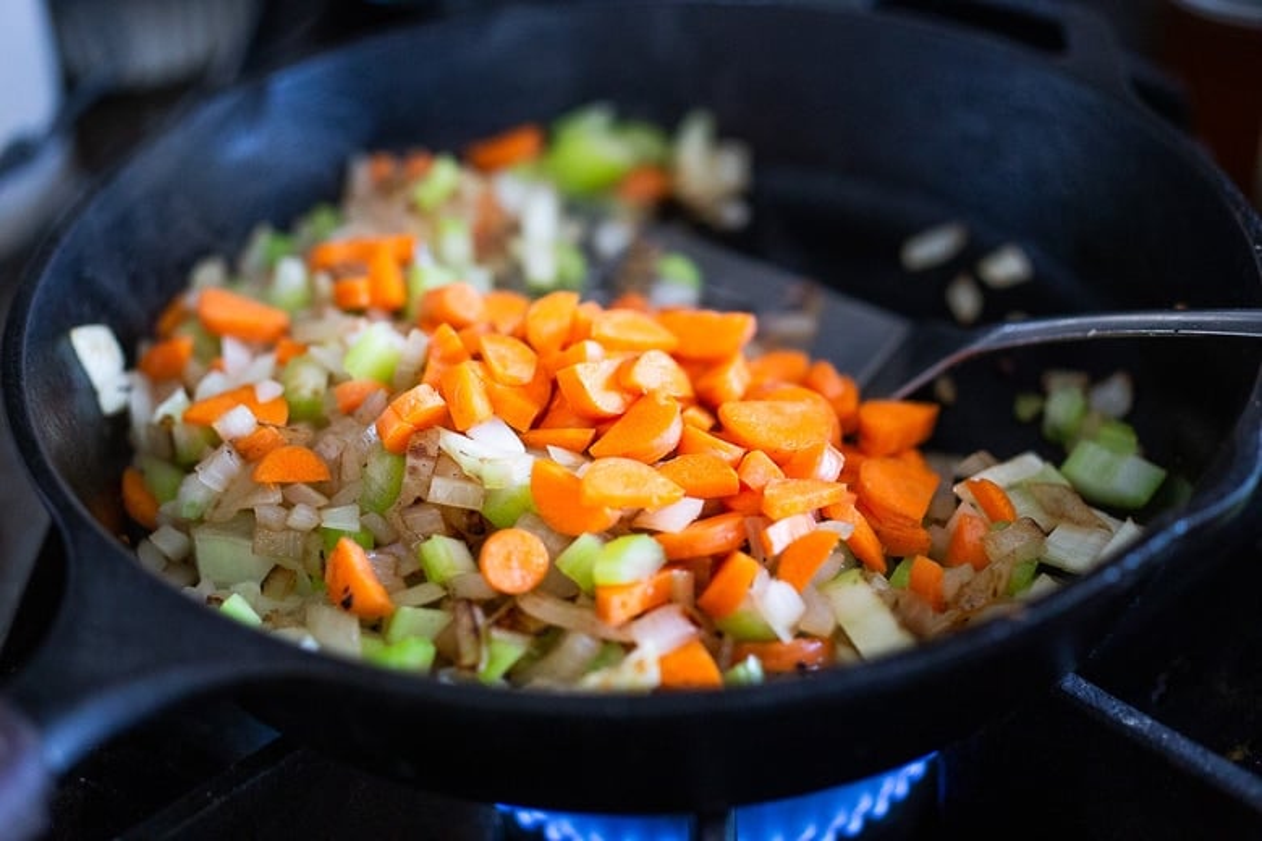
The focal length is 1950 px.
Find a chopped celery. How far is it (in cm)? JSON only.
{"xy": [1112, 476], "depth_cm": 46.5}
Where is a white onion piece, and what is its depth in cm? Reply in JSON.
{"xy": [670, 516], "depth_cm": 42.2}
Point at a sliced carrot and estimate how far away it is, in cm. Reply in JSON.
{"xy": [777, 424], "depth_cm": 44.9}
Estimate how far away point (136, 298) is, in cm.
51.2
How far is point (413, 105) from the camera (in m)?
0.582
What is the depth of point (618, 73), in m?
0.599
